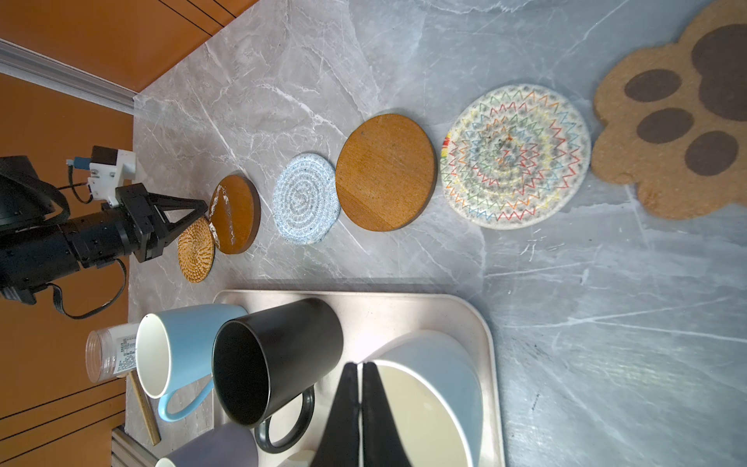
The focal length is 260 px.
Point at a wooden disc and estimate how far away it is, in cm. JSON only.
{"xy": [385, 180], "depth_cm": 25.5}
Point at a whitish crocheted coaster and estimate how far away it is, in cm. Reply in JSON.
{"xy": [304, 197], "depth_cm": 31.6}
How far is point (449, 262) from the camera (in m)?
0.232
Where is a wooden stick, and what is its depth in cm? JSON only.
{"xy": [151, 427], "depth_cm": 48.4}
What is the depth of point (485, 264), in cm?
21.7
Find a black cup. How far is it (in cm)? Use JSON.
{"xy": [278, 347], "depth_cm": 21.6}
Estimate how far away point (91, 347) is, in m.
0.454
